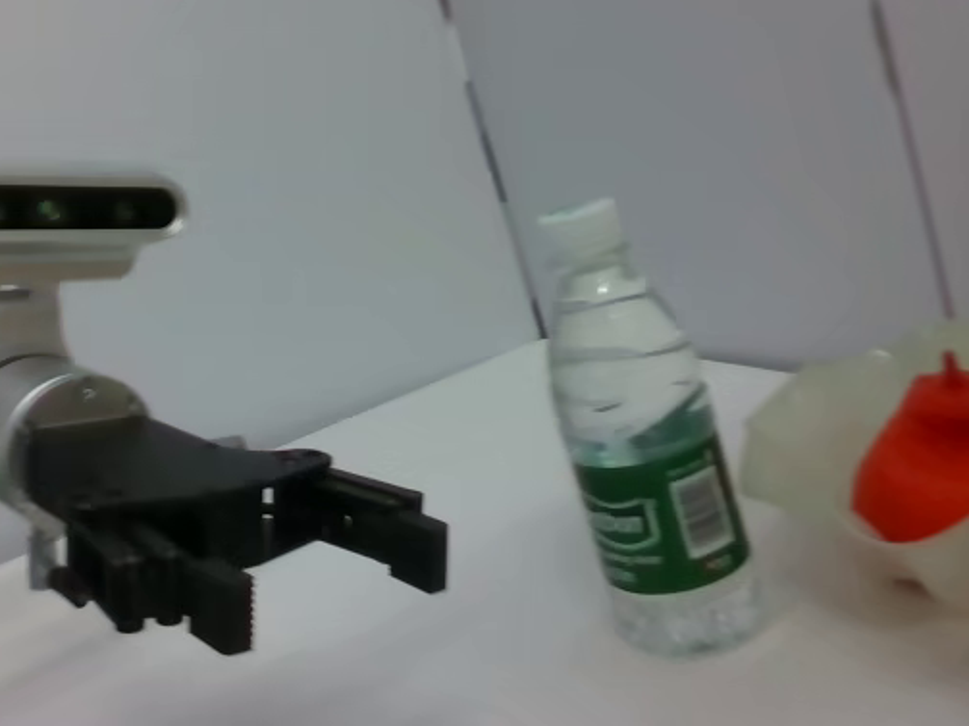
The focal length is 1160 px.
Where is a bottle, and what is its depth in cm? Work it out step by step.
Pixel: (648, 476)
Edges: (578, 206), (700, 652)
Size in the image = √((700 − 578)² + (652 − 206)²) = 462 px
Physical size ≈ 17.8 cm
Distance from the camera = focal length × physical size / size in the image = 1160 × 17.8 / 462 = 44.7 cm
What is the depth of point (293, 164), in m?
0.908
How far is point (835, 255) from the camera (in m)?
0.675
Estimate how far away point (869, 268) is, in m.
0.654
